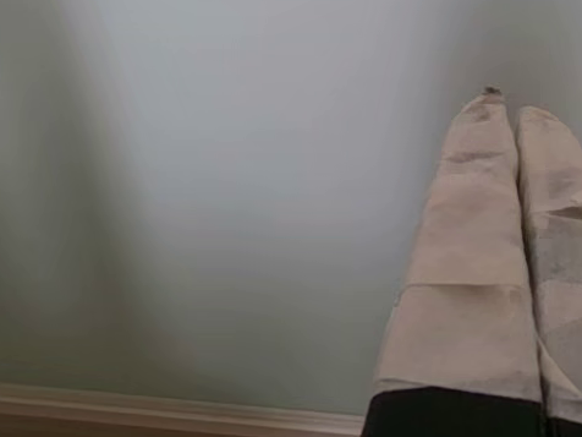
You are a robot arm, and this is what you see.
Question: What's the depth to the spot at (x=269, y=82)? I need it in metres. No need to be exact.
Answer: Somewhere near 0.57 m.

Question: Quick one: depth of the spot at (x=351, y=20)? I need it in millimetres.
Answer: I'd estimate 526 mm.

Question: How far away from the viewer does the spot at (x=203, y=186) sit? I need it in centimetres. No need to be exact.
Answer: Roughly 65 cm from the viewpoint.

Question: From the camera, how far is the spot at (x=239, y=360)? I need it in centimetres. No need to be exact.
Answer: Maybe 76 cm.

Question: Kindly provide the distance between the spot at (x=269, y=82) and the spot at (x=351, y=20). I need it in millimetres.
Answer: ~80 mm

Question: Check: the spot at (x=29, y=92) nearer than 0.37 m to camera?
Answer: no

